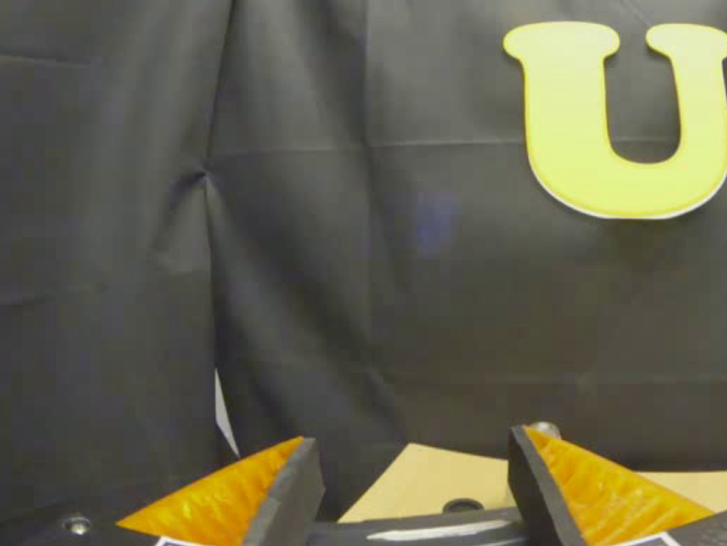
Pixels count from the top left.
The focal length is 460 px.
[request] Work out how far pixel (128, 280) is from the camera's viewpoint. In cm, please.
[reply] approximately 68.5 centimeters
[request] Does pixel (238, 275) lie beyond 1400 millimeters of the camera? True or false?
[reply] false
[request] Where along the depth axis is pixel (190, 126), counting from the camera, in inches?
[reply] approximately 30.2 inches
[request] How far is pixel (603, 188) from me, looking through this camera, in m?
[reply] approximately 0.542 meters
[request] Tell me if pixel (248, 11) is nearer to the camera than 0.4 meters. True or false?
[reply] false
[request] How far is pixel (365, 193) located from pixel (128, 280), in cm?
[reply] approximately 42.9 centimeters
